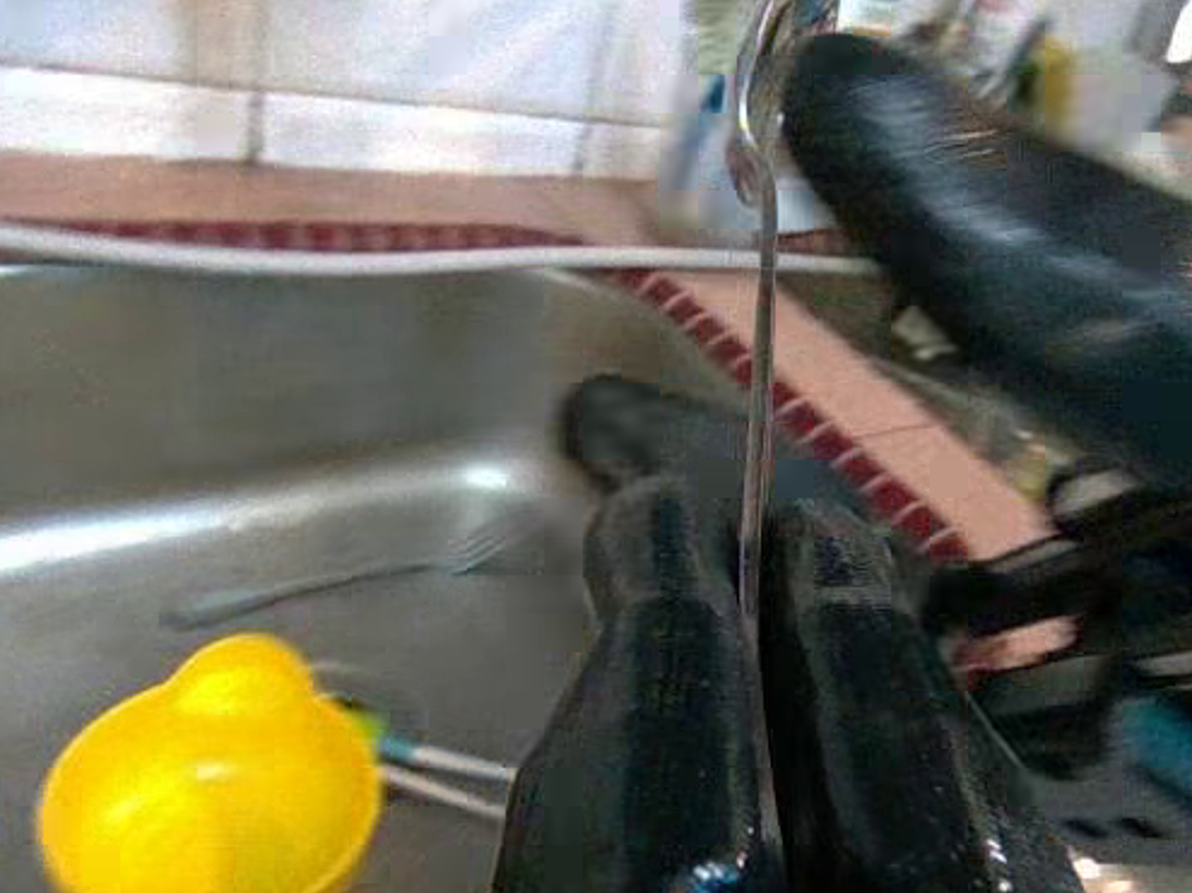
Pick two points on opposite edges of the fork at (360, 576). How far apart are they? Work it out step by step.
True size ≈ 18.1 cm
Endpoints: (165, 625), (518, 537)
Apparent size = √((518 − 165)² + (625 − 537)²) = 364 px
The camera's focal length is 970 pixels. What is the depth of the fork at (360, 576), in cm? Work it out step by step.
Depth = focal length × true size ÷ apparent size = 970 × 18.1 ÷ 364 = 48.2 cm
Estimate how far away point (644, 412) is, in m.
0.513
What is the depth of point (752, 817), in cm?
6.1
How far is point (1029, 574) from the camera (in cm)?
14.6
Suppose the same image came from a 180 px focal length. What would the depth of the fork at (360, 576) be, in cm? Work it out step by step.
Depth = focal length × true size ÷ apparent size = 180 × 18.1 ÷ 364 = 9.0 cm
